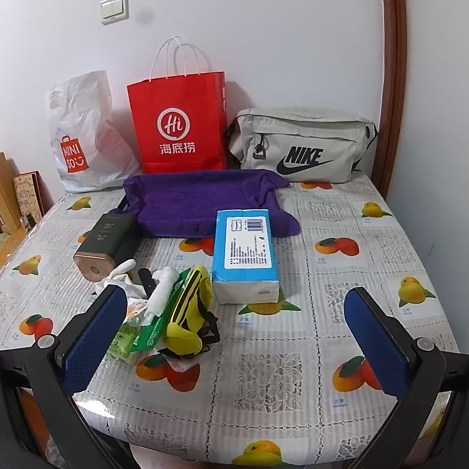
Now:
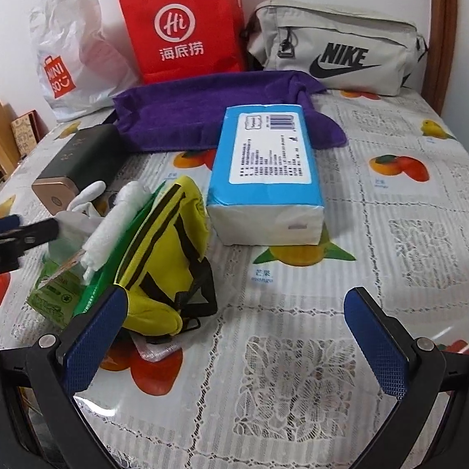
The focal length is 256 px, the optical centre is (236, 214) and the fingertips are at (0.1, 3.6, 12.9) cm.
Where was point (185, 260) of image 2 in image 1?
[198, 312]
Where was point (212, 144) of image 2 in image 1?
[207, 235]
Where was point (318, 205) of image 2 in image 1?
[276, 280]
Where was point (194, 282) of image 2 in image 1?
[206, 324]
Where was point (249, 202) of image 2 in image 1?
[236, 280]
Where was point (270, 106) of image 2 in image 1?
[247, 210]
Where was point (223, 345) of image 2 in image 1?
[224, 360]
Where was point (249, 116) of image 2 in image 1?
[234, 220]
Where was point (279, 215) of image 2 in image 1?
[253, 286]
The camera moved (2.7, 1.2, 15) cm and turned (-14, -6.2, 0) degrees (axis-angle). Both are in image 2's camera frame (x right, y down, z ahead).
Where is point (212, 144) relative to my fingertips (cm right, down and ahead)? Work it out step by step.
Match in image 1: (207, 235)
Lens distortion: too large to triangulate
Depth by eye ≈ 32.3 cm
Right of the camera ≈ -3.0 cm
Down from the camera ≈ -9.0 cm
Offset = (right, down, depth) − fingertips = (-3.0, -9.0, 32.3) − (0.1, 3.6, 12.9) = (-3.1, -12.6, 19.4) cm
Would closing now pinch that exact spot? no
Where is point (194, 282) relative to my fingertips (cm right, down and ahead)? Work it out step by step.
Match in image 1: (206, 324)
Lens distortion: small
With the camera's turn undone = (206, 324) rotated by (14, 6.2, 0) degrees = (235, 255)
Parallax in x = 235 − 194 = 41 px
Pixels from centre = 235 − 236 = -1 px
Depth = (focal length × move right − pixels from centre × move ahead) / parallax = (256 × 2.7 − (-1) × 15) / 41 = (691.2 − (-15)) / 41 = 706.2 / 41 = 17.2 cm
Right of the camera ≈ -2.9 cm
Down from the camera ≈ 4.8 cm
Offset = (right, down, depth) − fingertips = (-2.9, 4.8, 17.2) − (0.1, 3.6, 12.9) = (-3.0, 1.2, 4.3) cm
Would closing now pinch that exact spot? no
